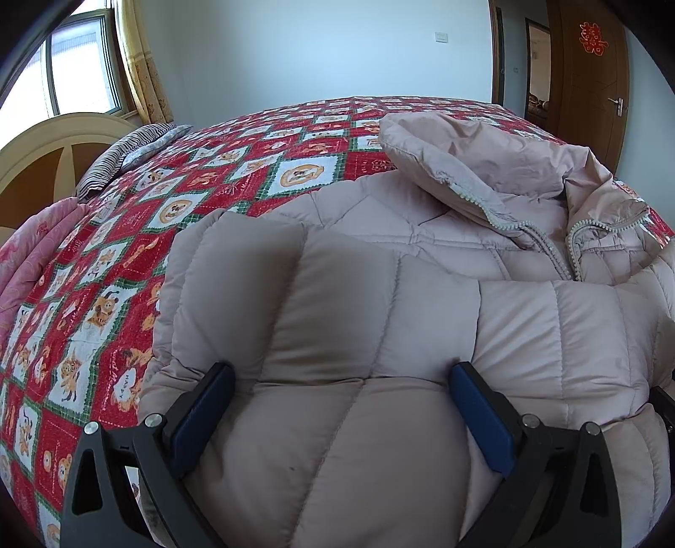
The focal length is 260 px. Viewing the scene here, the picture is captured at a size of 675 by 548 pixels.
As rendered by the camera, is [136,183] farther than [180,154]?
No

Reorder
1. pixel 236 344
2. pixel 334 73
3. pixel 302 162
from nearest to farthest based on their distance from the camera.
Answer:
pixel 236 344, pixel 302 162, pixel 334 73

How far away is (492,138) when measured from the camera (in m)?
0.154

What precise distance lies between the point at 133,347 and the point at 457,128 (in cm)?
30.6

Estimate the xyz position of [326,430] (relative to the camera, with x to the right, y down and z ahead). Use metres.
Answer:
(-0.005, 0.052, 0.087)

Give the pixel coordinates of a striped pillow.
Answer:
(110, 157)

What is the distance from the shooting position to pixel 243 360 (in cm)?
10.1

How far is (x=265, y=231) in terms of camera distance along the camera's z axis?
0.372 feet

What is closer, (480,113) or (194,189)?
(194,189)

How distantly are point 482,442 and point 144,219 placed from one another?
0.436 m

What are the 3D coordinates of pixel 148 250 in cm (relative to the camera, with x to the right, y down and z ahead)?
(-21.8, -4.6, 23.5)

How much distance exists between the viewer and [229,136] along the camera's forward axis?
0.564 metres

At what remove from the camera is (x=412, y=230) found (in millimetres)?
151

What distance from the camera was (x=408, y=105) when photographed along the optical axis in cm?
66.9

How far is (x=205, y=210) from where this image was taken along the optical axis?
0.885 ft

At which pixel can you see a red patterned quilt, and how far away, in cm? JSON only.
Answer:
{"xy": [177, 202], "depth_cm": 30.6}

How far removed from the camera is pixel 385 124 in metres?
0.163

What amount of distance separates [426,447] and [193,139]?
1163 mm

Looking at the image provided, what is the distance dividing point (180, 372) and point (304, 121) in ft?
2.090

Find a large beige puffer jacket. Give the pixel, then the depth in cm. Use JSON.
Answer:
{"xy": [380, 270], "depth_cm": 11.3}
